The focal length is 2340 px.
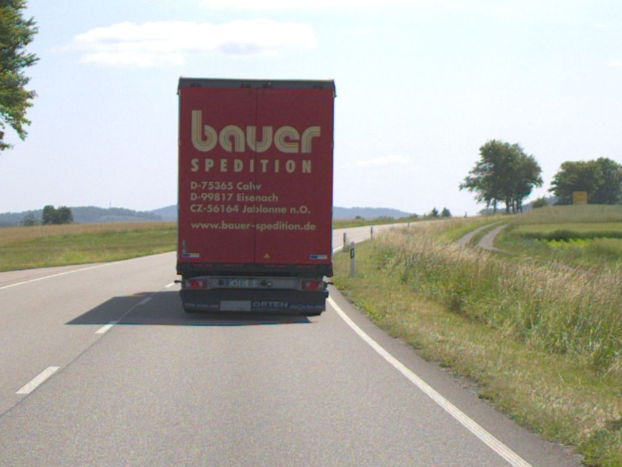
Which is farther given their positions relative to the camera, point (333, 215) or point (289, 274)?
point (289, 274)

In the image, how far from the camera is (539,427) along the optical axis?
61.1 ft

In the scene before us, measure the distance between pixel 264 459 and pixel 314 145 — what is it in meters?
22.0

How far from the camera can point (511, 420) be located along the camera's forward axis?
755 inches

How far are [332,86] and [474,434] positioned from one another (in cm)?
2003

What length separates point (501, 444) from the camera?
17.0 m

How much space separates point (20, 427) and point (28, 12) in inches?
2029

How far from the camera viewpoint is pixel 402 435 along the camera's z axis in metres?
17.6

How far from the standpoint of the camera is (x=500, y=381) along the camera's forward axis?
23.9 meters

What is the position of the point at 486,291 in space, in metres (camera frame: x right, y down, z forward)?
(3.25, 1.07, 43.65)

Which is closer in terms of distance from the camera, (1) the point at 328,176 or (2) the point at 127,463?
(2) the point at 127,463

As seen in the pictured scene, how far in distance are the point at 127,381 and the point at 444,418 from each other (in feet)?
15.4

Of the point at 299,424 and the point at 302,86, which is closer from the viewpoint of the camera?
the point at 299,424

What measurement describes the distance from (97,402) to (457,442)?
4180 millimetres

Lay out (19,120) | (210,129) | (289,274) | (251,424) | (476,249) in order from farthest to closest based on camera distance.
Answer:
(19,120) > (476,249) > (289,274) > (210,129) > (251,424)

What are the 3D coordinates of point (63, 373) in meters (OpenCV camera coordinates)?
(-2.54, 1.43, 23.95)

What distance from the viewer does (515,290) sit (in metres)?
40.6

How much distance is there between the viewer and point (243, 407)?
2006cm

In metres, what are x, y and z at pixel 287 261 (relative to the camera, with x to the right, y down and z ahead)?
(-0.37, 0.45, 37.53)

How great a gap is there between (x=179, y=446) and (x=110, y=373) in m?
7.66

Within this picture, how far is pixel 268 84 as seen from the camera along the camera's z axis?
1469 inches

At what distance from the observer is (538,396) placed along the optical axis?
21.2 m

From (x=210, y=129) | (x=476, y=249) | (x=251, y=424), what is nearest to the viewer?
(x=251, y=424)
